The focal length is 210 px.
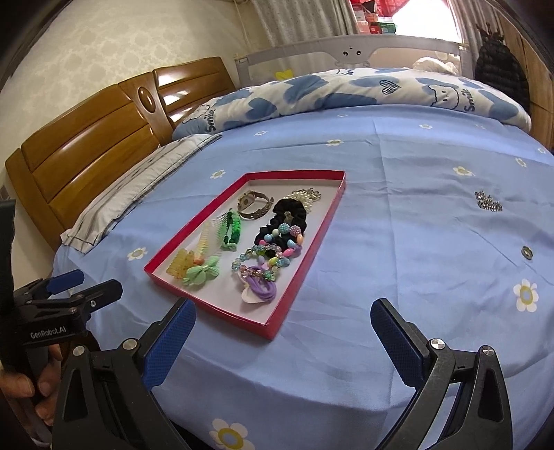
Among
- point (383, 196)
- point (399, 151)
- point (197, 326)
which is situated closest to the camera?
point (197, 326)

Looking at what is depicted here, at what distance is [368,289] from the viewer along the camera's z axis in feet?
0.639

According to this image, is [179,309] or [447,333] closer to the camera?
[179,309]

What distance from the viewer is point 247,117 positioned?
2.909 feet

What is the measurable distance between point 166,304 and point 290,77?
1794mm

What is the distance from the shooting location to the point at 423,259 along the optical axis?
0.659 ft

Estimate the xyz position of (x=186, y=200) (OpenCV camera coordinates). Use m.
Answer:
(-0.227, -0.088, 0.468)

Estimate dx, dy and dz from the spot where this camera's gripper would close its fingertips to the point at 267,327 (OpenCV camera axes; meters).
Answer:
(-0.013, 0.038, 0.035)

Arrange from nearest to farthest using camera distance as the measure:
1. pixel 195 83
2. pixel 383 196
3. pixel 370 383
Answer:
pixel 370 383 → pixel 383 196 → pixel 195 83

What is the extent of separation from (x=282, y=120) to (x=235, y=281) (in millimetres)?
817

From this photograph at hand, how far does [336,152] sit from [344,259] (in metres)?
0.327

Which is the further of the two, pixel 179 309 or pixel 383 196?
pixel 383 196

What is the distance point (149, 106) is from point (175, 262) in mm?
1200

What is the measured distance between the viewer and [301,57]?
1.203m

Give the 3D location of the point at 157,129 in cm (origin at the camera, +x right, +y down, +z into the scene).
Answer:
(-72.2, -62.6, 97.0)

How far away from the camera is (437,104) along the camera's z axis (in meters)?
0.588

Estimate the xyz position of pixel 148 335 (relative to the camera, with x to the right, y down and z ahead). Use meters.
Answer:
(-0.056, 0.041, 0.069)

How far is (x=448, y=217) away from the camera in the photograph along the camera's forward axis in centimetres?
23.5

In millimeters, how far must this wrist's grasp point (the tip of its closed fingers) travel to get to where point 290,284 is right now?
66

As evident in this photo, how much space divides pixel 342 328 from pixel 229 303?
121 mm

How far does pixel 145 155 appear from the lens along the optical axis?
0.927 metres

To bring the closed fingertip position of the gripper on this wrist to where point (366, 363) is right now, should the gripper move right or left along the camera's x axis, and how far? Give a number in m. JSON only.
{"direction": "right", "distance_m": 0.065}

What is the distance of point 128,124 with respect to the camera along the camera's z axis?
799mm

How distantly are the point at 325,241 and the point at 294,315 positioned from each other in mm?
107

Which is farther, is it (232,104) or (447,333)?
(232,104)

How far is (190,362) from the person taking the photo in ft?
0.552

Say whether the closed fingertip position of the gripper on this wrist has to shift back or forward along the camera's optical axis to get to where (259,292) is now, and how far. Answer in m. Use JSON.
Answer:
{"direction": "forward", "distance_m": 0.076}
